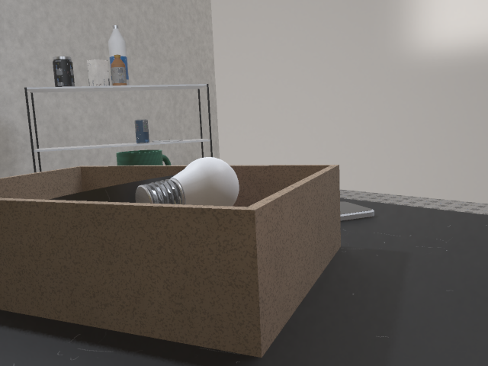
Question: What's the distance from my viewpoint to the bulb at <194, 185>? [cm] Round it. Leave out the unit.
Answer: 31

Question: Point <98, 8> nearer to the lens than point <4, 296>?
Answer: no

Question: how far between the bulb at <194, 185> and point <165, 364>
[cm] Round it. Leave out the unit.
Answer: 13

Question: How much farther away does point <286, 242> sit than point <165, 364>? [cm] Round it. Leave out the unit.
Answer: 4

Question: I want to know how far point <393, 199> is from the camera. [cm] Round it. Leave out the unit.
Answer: 500

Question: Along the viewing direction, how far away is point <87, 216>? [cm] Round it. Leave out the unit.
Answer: 25

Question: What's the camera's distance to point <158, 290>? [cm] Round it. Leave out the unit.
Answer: 24

